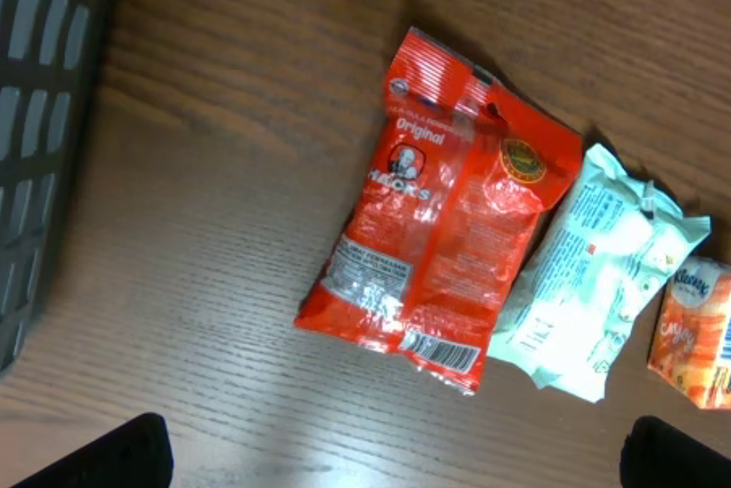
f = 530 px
> Give the distance from the end effector fingertips to the red snack bag at pixel 477,159.
Approximately 187 millimetres.
> How far left or right of the fingertips is the small orange box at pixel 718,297?
170 millimetres right.
> How much reach is still needed along the approach axis to get level with the small orange box?
Approximately 164 millimetres.
